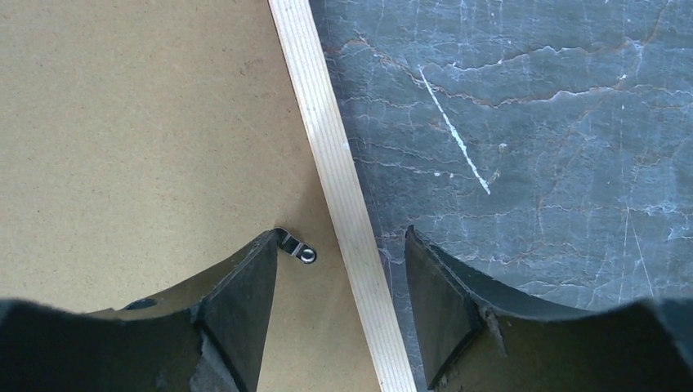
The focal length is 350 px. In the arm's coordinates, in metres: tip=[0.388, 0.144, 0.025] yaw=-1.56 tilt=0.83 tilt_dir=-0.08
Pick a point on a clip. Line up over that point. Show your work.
Clip: pixel (298, 249)
Where the gripper would land: (339, 235)
Error right in the picture ≈ -0.018 m
Error up in the picture ≈ -0.007 m
Picture right, in the arm's axes = (cos(yaw), sin(yaw)) = (cos(-1.56), sin(-1.56)) = (0.011, -1.000)
Picture up, in the arm's axes = (-sin(yaw), cos(yaw)) = (1.000, 0.011)
Move = error right * picture right + error up * picture up = -0.018 * (0.011, -1.000) + (-0.007) * (1.000, 0.011) = (-0.007, 0.018) m
Goal = tip + move = (0.388, 0.144) + (-0.007, 0.018) = (0.381, 0.162) m
Distance to move = sqrt((-0.007)^2 + 0.018^2) = 0.019 m
Lined up already (within 0.02 m)? 0.019 < 0.02, so yes
